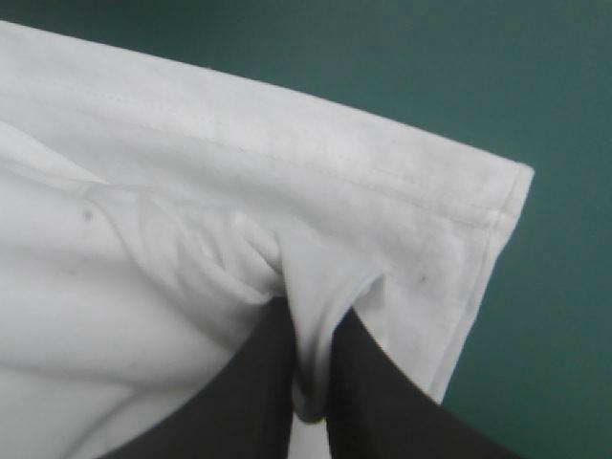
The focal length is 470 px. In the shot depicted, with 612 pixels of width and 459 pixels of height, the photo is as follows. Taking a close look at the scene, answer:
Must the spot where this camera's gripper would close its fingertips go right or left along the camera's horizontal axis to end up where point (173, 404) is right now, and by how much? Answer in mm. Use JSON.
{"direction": "left", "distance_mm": 40}

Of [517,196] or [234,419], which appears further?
[517,196]

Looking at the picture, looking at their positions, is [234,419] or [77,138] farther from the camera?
[77,138]

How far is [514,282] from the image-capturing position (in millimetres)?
155

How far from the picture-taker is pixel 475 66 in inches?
5.85

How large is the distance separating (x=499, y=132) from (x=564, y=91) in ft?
0.07

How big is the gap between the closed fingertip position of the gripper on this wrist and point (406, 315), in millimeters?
41

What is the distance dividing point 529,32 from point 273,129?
3.30 inches

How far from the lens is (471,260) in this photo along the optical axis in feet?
0.48

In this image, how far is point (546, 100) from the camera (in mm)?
148

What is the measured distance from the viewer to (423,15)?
147 millimetres

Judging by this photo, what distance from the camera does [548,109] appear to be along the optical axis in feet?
0.49

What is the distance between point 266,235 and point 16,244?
6.9cm

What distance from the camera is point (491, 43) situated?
5.79 inches

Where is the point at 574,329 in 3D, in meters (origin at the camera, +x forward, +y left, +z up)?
(0.156, -0.088, -0.040)

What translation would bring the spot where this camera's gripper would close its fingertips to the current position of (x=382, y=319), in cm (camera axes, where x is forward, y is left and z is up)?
(2.5, -2.3, -0.3)

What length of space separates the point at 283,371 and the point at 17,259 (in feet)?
0.30

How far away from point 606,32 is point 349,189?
3.61 inches

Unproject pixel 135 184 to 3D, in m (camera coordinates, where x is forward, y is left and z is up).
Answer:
(0.145, 0.052, 0.007)

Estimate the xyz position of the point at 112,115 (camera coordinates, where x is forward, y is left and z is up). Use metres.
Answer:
(0.141, 0.057, 0.027)

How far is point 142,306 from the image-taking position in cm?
13.7

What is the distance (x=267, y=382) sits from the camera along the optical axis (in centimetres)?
8.0

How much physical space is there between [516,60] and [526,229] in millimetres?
53

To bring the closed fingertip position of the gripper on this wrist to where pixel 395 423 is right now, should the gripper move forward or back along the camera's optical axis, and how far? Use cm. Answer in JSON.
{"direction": "back", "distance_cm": 5.4}

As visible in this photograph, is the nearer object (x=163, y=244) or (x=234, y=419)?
(x=234, y=419)
